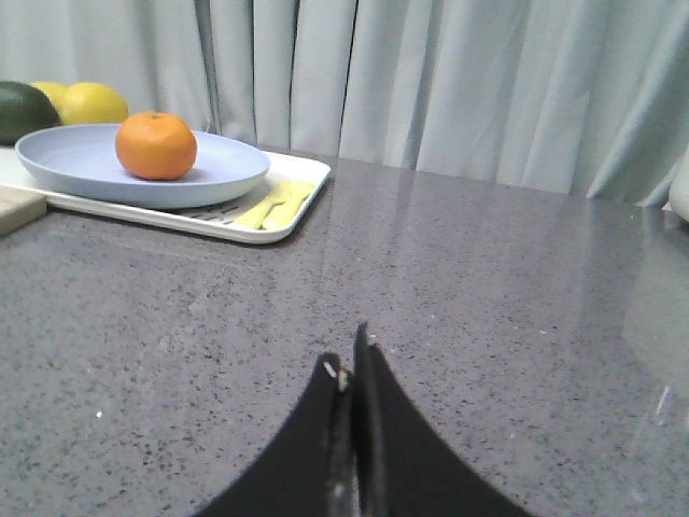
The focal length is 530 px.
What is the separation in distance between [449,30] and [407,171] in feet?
0.605

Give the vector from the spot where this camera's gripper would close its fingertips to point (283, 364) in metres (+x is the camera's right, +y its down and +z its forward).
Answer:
(-0.034, 0.031, 0.166)

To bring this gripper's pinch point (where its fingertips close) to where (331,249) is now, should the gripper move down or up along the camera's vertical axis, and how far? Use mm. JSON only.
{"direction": "up", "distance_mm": 29}

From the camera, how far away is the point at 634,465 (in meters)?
0.247

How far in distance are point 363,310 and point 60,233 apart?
0.234m

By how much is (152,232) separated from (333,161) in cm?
36.0

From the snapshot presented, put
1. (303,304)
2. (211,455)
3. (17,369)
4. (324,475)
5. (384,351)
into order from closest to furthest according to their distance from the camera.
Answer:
(324,475) → (211,455) → (17,369) → (384,351) → (303,304)

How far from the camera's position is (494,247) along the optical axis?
0.499 metres

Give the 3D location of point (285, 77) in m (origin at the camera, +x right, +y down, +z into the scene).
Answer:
(-0.076, -0.233, 0.733)

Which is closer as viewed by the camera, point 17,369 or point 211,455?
point 211,455

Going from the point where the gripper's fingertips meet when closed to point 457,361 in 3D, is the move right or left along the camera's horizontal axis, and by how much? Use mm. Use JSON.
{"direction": "right", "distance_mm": 64}

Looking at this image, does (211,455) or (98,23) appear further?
(98,23)

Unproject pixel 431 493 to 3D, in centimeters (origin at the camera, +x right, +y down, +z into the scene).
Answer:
(1.1, 3.0, 6.5)

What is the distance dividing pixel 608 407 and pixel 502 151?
51.0 cm

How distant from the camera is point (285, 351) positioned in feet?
0.966

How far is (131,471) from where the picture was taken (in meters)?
0.208

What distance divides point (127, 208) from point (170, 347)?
0.176 m

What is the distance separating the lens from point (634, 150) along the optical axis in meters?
0.693

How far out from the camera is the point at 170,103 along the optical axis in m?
0.773

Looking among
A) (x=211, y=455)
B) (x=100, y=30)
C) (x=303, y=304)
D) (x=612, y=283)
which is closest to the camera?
(x=211, y=455)

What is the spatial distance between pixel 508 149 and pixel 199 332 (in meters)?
0.565

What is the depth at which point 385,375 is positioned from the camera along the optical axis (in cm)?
10.0

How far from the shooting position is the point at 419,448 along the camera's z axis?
76 mm

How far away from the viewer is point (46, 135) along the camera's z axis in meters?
0.525

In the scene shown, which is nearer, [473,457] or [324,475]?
[324,475]

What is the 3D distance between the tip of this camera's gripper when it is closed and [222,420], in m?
0.142

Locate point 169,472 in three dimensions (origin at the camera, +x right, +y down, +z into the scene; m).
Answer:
(-0.067, 0.089, 0.209)
